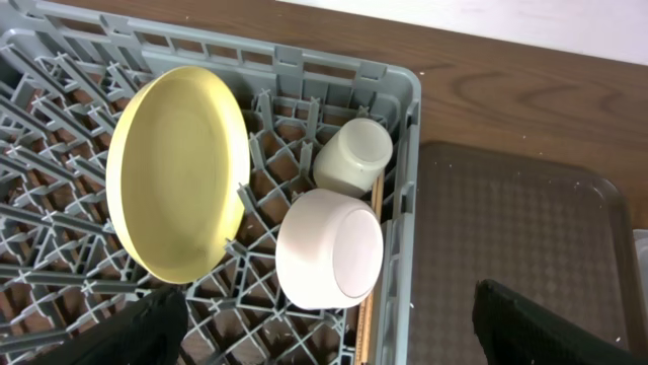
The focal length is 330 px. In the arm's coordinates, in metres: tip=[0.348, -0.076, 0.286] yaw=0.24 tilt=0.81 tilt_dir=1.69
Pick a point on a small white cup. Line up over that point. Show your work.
Small white cup: pixel (329, 241)
Going straight down, the gripper lands at: (294, 300)
Offset right in the image ≈ 0.025 m
Offset up in the image ≈ 0.045 m
Image right, in the arm's axes = (cos(yaw), sin(yaw)) = (cos(0.24), sin(0.24)) = (0.971, 0.238)
Image up, in the arm's axes = (-sin(yaw), cos(yaw)) = (-0.238, 0.971)
Move = offset right × image right + offset up × image up = 0.025 × (0.971, 0.238) + 0.045 × (-0.238, 0.971) = (0.014, 0.050) m
Target = tip + move = (0.348, -0.076) + (0.014, 0.050) = (0.362, -0.026) m
Distance to move = √(0.014² + 0.050²) = 0.052 m
Lined up before moving (within 0.02 m)? 0.052 ≥ 0.02, so no
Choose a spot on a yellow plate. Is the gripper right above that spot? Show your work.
Yellow plate: pixel (178, 155)
Going straight down, the gripper lands at: (294, 300)
Offset right in the image ≈ -0.108 m
Offset up in the image ≈ 0.119 m
Image right, in the arm's axes = (cos(yaw), sin(yaw)) = (cos(0.24), sin(0.24)) = (0.971, 0.238)
Image up, in the arm's axes = (-sin(yaw), cos(yaw)) = (-0.238, 0.971)
Move = offset right × image right + offset up × image up = -0.108 × (0.971, 0.238) + 0.119 × (-0.238, 0.971) = (-0.133, 0.090) m
Target = tip + move = (0.348, -0.076) + (-0.133, 0.090) = (0.215, 0.014) m
Distance to move = √((-0.133)² + 0.090²) = 0.161 m
Lined up (within 0.02 m)? 0.161 ≥ 0.02, so no
